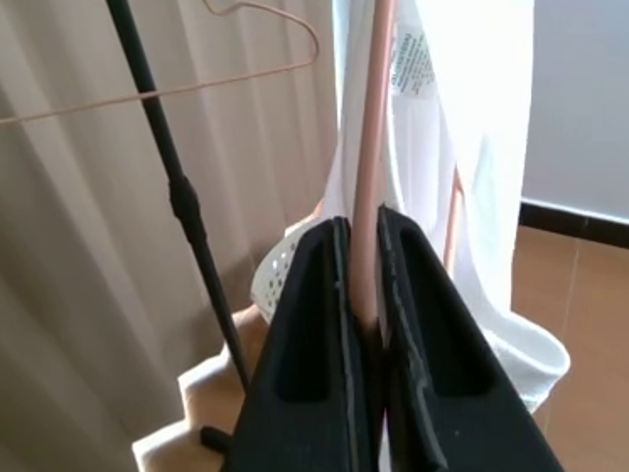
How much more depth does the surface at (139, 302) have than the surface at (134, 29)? The gap is 58.3 centimetres.
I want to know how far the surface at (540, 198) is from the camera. Roughly 167.3 centimetres.
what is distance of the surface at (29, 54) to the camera About 74.1 centimetres.
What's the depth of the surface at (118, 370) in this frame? The depth is 108.8 centimetres.
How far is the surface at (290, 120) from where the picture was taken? About 151.3 centimetres.
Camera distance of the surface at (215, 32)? Roughly 109.9 centimetres from the viewpoint.
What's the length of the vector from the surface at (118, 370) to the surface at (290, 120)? The distance is about 78.8 centimetres.
